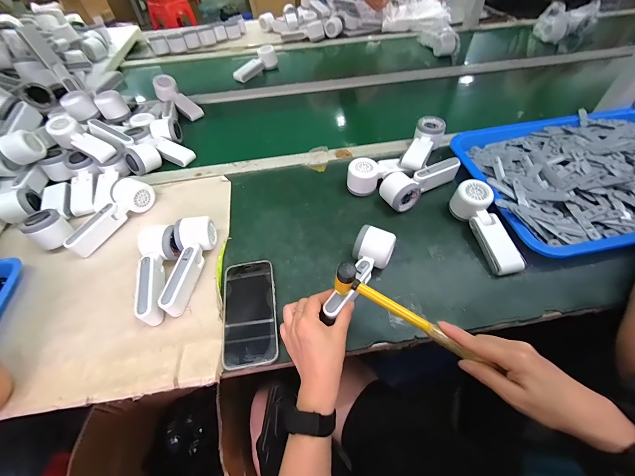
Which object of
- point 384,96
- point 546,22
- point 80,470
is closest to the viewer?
point 80,470

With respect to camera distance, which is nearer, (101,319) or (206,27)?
(101,319)

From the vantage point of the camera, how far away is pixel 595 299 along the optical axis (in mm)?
424

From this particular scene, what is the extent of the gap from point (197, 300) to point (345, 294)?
9.11 inches

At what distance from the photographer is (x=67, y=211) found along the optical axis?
0.563 metres

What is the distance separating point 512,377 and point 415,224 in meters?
0.289

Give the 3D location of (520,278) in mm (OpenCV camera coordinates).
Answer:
(315, 63, 444)

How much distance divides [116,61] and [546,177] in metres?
1.387

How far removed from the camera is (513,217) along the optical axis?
468 millimetres

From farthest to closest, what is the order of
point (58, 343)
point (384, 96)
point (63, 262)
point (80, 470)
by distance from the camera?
point (384, 96) → point (80, 470) → point (63, 262) → point (58, 343)

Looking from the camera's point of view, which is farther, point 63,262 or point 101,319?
point 63,262

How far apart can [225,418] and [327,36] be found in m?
1.308

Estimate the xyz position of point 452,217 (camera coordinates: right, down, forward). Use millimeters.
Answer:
(247, -37, 523)

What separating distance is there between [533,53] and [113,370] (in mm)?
1547

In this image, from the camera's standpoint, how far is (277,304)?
437 millimetres

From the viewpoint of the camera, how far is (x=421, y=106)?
1.448 meters

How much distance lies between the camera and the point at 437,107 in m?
1.439

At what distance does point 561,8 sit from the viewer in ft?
3.356

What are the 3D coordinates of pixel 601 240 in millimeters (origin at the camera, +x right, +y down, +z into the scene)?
(444, 4, 447)

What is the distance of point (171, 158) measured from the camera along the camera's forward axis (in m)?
0.648

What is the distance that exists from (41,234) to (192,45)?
0.971 meters

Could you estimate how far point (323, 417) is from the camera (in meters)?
0.318

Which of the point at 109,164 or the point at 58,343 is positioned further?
the point at 109,164
